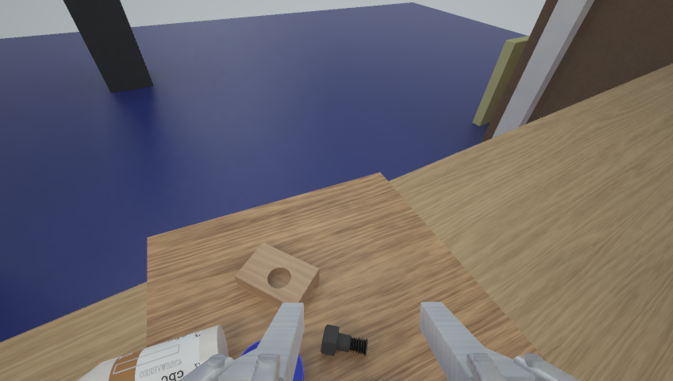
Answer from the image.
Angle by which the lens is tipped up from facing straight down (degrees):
47 deg
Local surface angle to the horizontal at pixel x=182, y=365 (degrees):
18 deg
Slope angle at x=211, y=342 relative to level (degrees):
6 deg
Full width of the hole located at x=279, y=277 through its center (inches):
1.1 inches
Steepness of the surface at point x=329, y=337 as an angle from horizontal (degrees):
1 deg
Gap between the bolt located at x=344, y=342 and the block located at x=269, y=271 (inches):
1.4 inches
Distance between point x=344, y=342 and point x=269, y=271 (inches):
4.5 inches
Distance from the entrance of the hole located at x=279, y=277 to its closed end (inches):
0.6 inches
